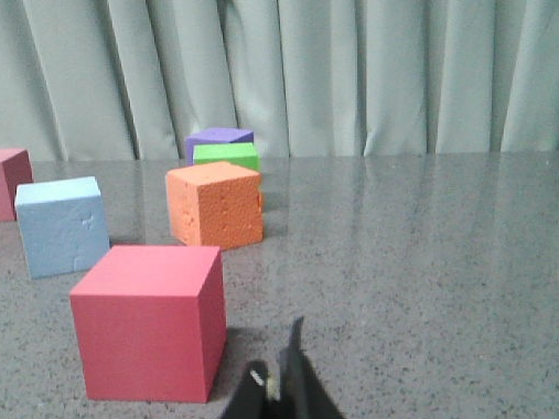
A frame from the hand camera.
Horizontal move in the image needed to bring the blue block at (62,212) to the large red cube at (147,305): right.
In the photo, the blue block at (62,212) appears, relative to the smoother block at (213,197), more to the left.
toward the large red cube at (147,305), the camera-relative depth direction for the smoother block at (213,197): closer
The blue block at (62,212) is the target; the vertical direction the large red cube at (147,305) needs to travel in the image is up.
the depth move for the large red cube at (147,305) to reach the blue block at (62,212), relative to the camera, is farther
